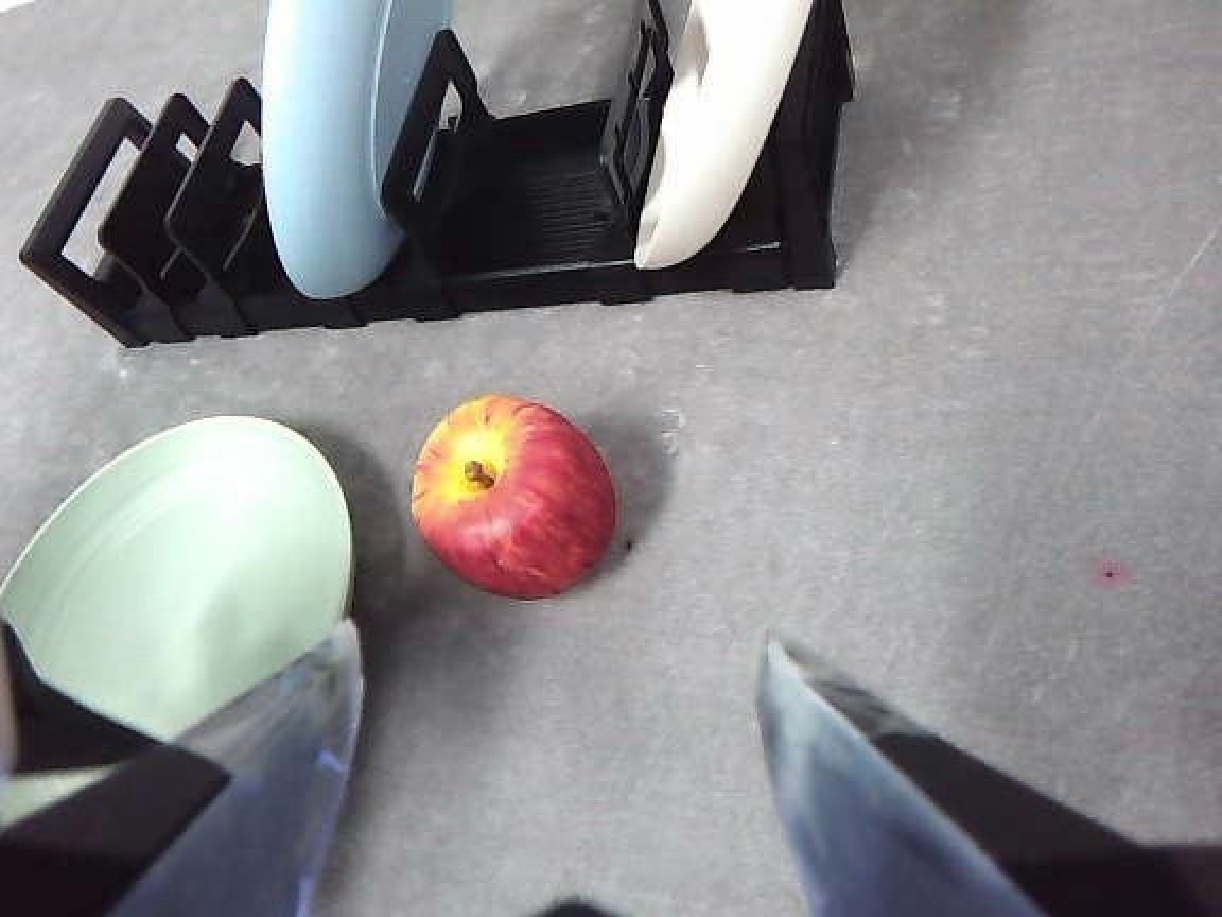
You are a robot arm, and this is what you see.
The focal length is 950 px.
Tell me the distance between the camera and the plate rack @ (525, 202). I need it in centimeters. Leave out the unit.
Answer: 47.2
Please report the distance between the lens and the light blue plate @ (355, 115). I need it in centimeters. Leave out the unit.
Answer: 35.4
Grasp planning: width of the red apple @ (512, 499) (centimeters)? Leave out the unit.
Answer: 7.6
